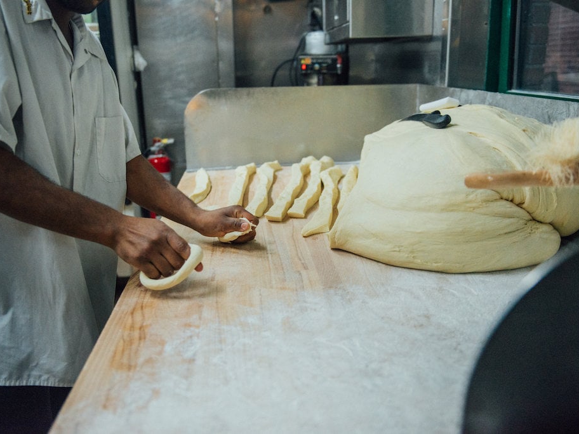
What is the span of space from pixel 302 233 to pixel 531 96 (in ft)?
2.93

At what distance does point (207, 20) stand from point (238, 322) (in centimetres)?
287

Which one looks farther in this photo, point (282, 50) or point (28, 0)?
point (282, 50)

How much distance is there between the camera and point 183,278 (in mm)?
1036

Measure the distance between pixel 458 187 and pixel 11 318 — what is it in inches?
43.3

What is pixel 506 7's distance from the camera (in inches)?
72.0

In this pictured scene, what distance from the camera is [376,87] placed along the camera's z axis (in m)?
2.48

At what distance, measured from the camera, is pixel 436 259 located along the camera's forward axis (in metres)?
1.17

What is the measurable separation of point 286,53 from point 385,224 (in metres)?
2.68

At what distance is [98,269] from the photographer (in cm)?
138

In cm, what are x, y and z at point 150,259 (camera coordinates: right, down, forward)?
(-29, 9, 103)

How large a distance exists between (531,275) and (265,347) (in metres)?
0.45

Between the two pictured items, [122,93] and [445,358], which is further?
[122,93]

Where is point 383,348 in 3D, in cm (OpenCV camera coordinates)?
(16, 23, 84)

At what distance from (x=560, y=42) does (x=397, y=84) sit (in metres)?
1.05

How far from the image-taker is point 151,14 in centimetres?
323

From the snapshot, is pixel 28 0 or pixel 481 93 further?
pixel 481 93

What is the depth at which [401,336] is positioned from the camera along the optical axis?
88 centimetres

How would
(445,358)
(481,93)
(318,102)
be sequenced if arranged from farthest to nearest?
1. (318,102)
2. (481,93)
3. (445,358)

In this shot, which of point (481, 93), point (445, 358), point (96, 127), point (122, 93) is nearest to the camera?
point (445, 358)

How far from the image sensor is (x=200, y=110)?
2412mm

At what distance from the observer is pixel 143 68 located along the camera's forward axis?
3281mm

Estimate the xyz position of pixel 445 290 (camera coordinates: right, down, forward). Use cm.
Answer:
(34, 16, 107)
